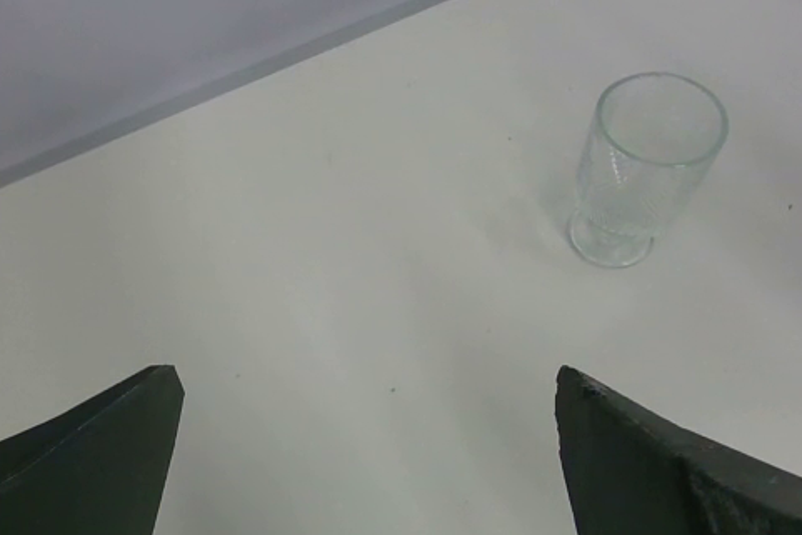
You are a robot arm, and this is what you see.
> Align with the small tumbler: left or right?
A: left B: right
B
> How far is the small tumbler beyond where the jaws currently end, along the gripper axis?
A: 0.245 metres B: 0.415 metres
A
